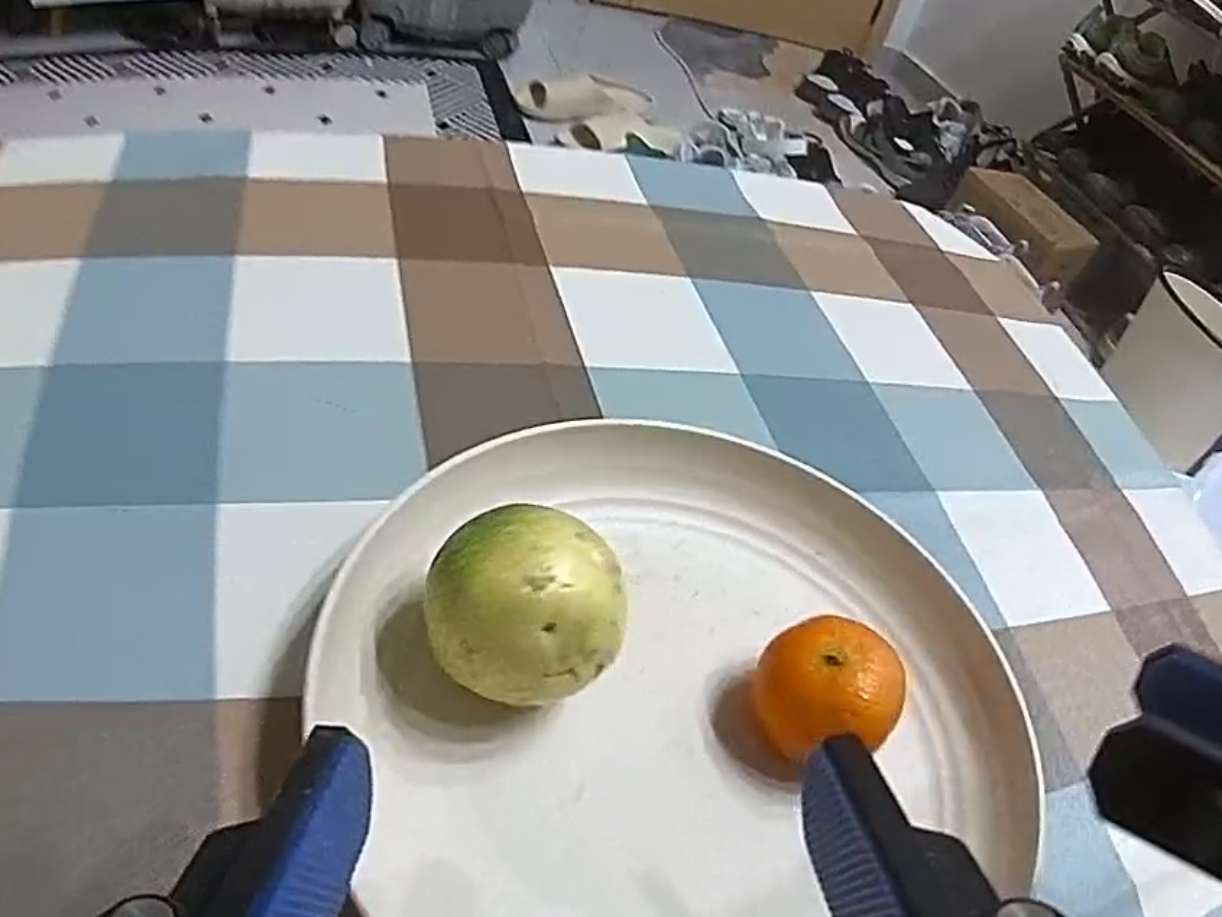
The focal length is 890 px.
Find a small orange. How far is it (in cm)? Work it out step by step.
Pixel: (830, 676)
Edge pixels: (752, 699), (904, 672)
Apparent size = √((904 - 752)² + (699 - 672)²) = 154 px
True size ≈ 4.1 cm
Depth = focal length · true size / apparent size = 890 · 4.1 / 154 = 23.7 cm
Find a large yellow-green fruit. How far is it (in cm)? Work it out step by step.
Pixel: (525, 596)
Edge pixels: (524, 504), (524, 706)
Apparent size = 706 - 504 = 202 px
True size ≈ 4.7 cm
Depth = focal length · true size / apparent size = 890 · 4.7 / 202 = 20.7 cm
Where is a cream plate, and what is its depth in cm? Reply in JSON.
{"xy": [590, 871], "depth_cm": 20.2}
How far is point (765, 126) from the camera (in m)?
1.371
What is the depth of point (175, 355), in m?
0.282
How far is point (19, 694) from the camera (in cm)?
19.2
